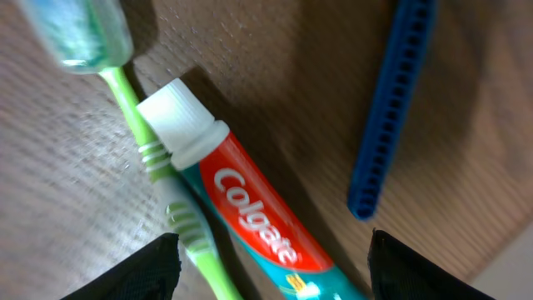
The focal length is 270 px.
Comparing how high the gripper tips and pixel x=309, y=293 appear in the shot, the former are higher.
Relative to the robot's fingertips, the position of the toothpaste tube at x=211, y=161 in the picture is higher.
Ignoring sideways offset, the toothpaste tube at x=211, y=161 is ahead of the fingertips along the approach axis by 0.6 centimetres.
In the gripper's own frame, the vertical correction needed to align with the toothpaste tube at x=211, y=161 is 3.1 centimetres up.
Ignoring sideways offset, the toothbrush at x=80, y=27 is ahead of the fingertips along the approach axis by 0.7 centimetres.
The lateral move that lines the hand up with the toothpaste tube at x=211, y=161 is 1.7 centimetres left.
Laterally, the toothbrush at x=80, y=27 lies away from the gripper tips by 4.9 centimetres left.
